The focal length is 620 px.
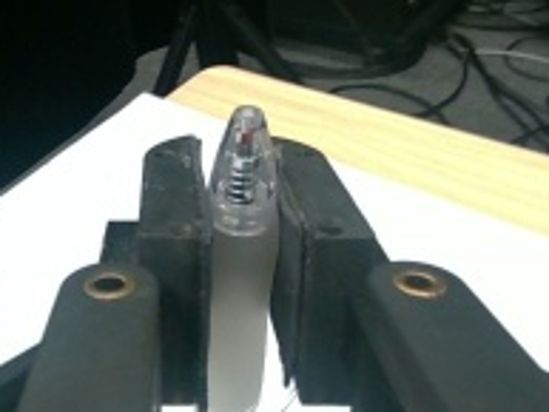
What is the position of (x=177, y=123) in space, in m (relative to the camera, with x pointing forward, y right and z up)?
(0.521, -0.083, 0.071)

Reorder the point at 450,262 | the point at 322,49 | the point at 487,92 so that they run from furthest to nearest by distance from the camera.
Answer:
1. the point at 322,49
2. the point at 487,92
3. the point at 450,262

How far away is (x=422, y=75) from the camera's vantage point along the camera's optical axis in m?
1.617

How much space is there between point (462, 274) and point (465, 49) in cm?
141.9

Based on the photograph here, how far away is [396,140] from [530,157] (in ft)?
0.296

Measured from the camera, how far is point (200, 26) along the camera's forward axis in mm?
1304

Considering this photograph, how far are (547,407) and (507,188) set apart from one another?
1.328ft

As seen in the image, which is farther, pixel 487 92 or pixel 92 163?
pixel 487 92

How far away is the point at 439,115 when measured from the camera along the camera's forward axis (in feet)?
4.896

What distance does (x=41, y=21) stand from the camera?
97.2 centimetres

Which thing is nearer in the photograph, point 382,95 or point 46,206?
point 46,206

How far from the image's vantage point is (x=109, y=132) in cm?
52.4

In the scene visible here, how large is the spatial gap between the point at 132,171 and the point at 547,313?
0.297 metres

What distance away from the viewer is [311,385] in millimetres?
86

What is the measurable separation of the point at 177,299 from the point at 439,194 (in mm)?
384

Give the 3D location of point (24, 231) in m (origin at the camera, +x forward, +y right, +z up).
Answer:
(0.443, -0.187, -0.020)

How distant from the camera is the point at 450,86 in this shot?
1.566 meters

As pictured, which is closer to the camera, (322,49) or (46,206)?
(46,206)

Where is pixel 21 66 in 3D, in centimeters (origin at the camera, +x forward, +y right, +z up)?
(96.0, -41.9, 23.0)

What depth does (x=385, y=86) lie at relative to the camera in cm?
160.2

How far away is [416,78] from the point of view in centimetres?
161.2

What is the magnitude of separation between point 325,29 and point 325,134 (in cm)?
122.3

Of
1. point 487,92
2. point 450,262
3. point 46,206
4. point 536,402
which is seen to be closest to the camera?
point 536,402
